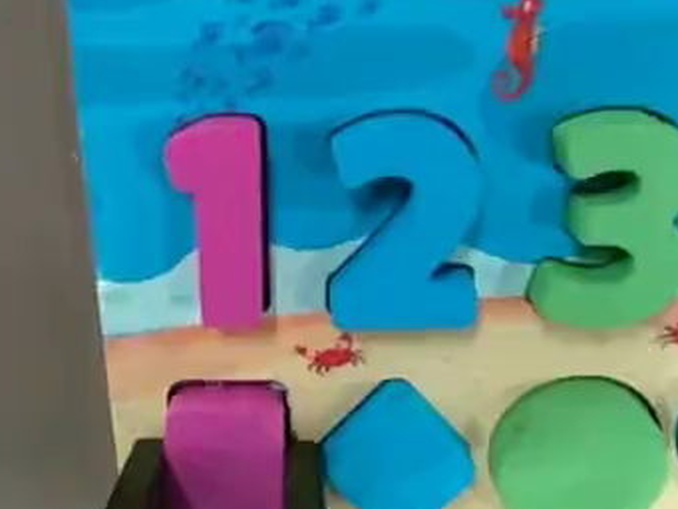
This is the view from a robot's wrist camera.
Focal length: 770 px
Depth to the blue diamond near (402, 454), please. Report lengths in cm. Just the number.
14.8
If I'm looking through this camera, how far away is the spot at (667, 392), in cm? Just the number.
15.4
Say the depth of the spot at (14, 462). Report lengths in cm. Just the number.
16.0
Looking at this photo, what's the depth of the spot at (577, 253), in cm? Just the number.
14.1
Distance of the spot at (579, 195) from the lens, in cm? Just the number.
13.6
